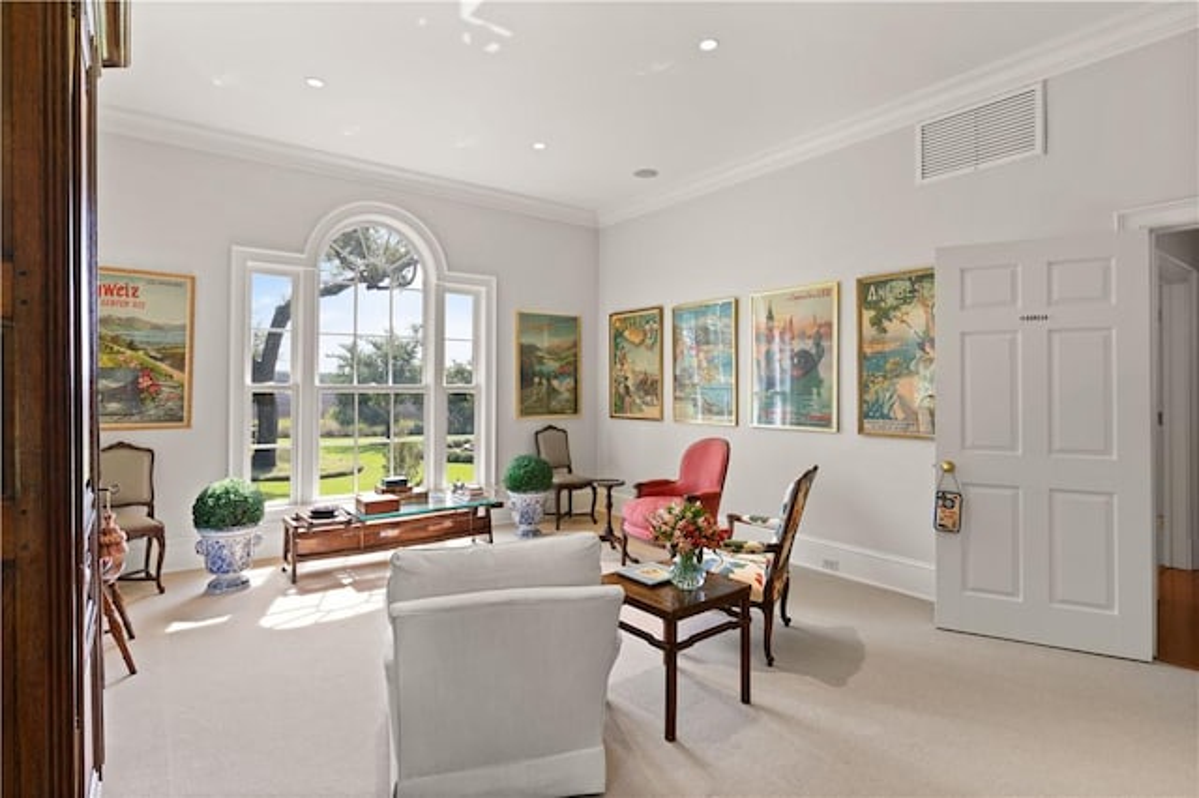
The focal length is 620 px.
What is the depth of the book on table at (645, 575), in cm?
297.5
